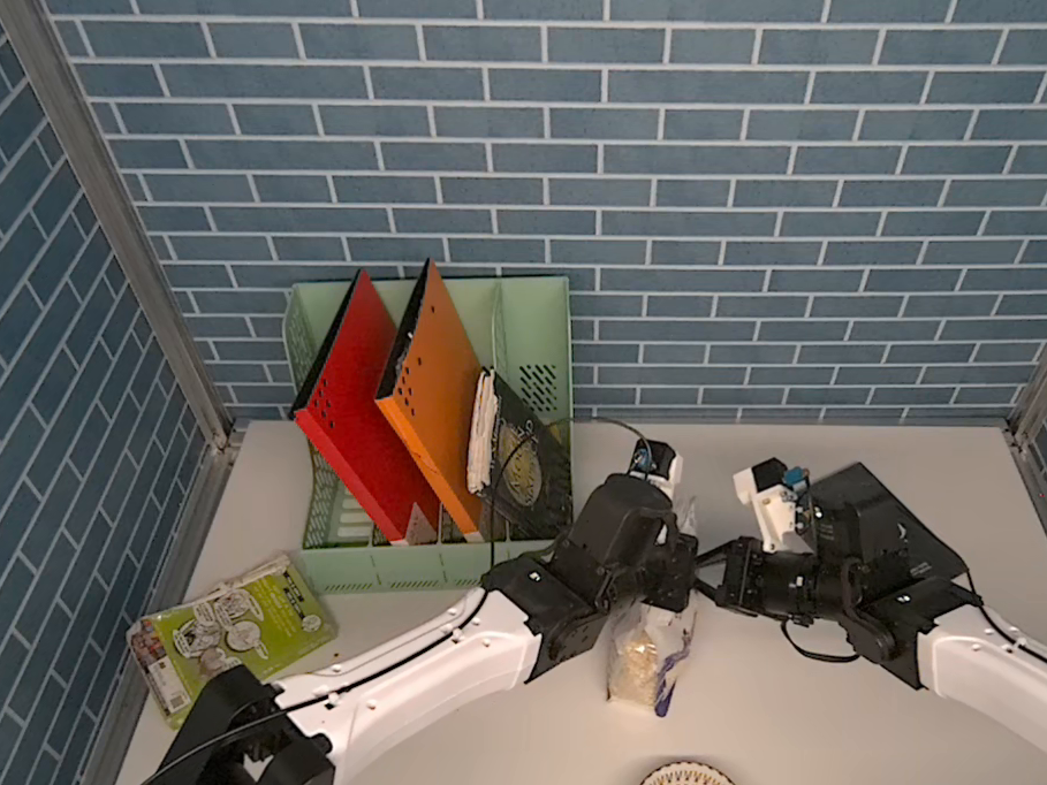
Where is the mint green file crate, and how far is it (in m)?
(516, 328), 1.056 m
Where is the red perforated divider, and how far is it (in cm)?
(335, 399), 86.5 cm
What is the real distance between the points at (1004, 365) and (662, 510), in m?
0.794
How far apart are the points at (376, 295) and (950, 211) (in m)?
0.693
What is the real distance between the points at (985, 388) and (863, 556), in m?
0.691
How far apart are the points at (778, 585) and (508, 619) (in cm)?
27.6
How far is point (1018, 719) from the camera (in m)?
0.556
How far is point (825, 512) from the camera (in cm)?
68.9
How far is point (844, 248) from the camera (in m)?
1.045
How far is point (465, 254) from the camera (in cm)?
105.1
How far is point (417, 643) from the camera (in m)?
0.539
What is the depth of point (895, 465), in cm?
120.4
